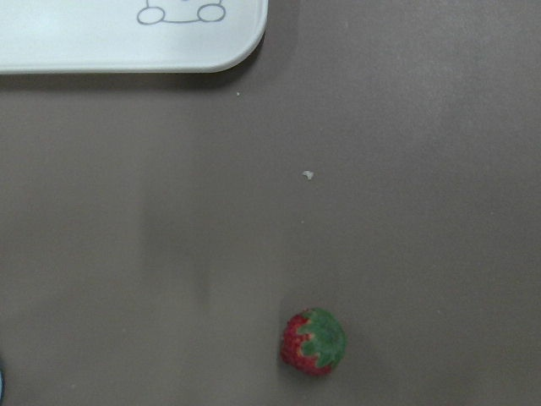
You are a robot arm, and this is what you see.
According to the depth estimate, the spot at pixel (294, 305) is 0.220m from the camera.
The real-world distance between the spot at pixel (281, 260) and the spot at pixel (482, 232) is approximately 0.108m.
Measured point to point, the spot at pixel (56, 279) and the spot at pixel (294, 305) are 0.153m apart.
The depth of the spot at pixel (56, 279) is 0.249m.
